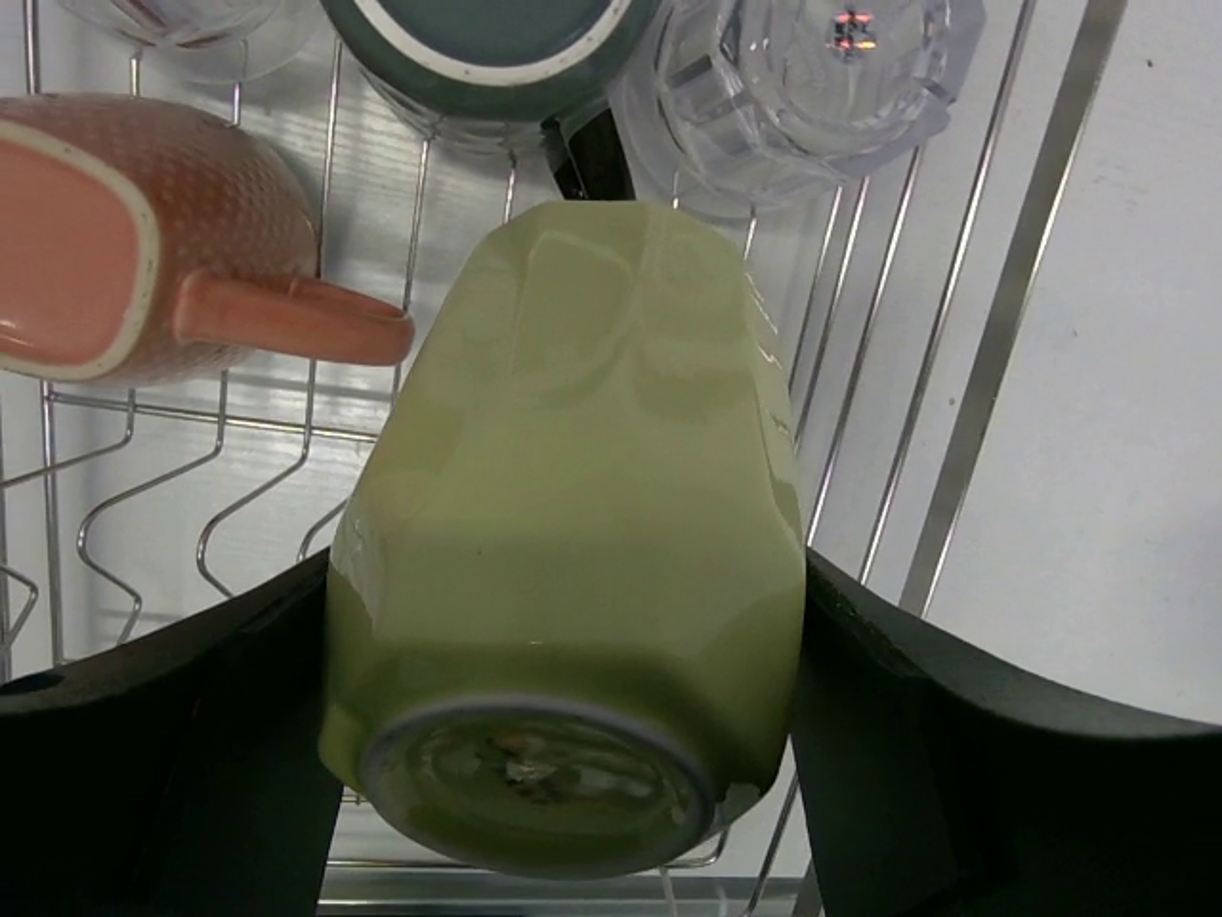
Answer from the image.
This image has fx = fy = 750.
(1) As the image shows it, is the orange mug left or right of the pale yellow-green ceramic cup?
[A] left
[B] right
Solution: [A]
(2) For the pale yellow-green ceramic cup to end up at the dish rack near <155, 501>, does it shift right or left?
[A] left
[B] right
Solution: [A]
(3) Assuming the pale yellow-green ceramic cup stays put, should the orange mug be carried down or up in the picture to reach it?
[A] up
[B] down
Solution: [B]
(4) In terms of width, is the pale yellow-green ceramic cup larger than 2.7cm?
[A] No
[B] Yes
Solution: [B]
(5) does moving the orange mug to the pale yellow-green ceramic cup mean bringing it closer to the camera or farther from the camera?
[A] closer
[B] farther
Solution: [A]
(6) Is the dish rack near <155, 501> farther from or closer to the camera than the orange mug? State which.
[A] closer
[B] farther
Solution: [B]
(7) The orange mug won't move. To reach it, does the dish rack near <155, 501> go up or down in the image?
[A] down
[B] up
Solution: [B]
